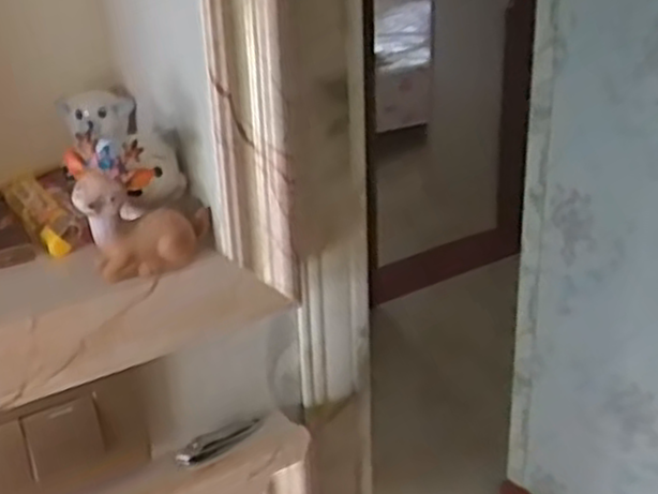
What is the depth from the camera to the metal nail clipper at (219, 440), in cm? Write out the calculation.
Edges: (175, 459), (262, 423)
Real size across the line of sight ≈ 5.3 cm
Size in the image = √((262 − 175)² + (459 − 423)²) = 94 px
Focal length ≈ 800 px
Depth = focal length × real size / size in the image = 800 × 5.3 / 94 = 45.1 cm
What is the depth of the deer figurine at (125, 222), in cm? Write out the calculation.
Edges: (75, 208), (209, 209)
Real size across the line of sight ≈ 6.3 cm
Size in the image = √((209 − 75)² + (209 − 208)²) = 134 px
Depth = focal length × real size / size in the image = 800 × 6.3 / 134 = 37.6 cm
